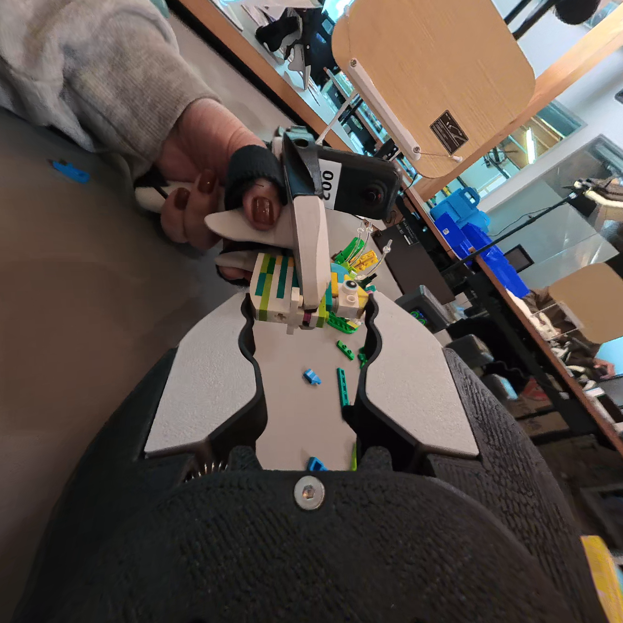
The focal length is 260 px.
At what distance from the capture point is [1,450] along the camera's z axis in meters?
0.091

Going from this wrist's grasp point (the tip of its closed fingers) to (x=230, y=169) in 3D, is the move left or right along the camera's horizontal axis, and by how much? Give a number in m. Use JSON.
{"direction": "left", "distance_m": 0.041}

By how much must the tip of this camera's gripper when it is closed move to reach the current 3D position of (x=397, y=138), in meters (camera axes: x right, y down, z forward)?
(0.168, -0.326, 0.361)

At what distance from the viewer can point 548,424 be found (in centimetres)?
288.5

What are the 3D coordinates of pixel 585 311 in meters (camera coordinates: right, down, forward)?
(1.299, -0.001, 1.239)

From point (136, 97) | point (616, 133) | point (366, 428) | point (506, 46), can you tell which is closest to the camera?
point (366, 428)

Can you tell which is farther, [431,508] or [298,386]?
[298,386]

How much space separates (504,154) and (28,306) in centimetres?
579.3

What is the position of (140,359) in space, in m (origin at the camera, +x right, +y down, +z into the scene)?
(-0.089, 0.025, 0.137)

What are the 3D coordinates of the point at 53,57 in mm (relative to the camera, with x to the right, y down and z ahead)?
(-140, -138, 142)

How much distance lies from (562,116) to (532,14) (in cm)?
246.4

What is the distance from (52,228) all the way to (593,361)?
2.425m

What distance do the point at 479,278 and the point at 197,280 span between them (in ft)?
5.789

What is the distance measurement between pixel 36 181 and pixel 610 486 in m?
4.464

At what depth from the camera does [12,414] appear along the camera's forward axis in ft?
0.318

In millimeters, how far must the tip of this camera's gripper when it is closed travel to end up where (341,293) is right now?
24

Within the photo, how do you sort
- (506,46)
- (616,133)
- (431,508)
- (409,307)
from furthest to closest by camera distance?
(616,133) → (506,46) → (409,307) → (431,508)

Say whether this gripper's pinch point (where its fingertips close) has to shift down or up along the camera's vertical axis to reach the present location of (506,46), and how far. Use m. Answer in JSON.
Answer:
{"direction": "up", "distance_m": 0.450}

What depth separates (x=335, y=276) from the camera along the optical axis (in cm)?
13.4

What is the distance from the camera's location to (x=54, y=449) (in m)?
0.100

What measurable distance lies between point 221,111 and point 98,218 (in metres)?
0.101

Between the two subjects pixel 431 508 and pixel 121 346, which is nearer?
pixel 431 508

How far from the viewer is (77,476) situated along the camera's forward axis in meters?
0.056

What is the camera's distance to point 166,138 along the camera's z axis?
16.8 centimetres

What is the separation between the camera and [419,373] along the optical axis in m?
0.081

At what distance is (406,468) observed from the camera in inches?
2.63
